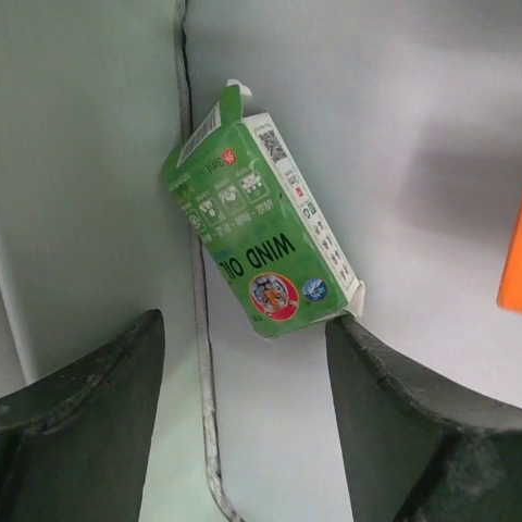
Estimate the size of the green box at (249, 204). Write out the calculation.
Real size ≈ 6.4 cm
Edges: (201, 123), (319, 320)
Size in pixels = √((319 - 201)² + (320 - 123)²) = 230 px
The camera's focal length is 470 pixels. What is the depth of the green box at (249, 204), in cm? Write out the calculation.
Depth = focal length × real size / size in pixels = 470 × 6.4 / 230 = 13.1 cm
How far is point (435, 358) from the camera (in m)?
0.14
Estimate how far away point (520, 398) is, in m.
0.13
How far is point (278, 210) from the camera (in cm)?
12.3
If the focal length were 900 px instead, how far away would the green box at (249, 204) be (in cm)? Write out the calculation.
Depth = focal length × real size / size in pixels = 900 × 6.4 / 230 = 25.0 cm
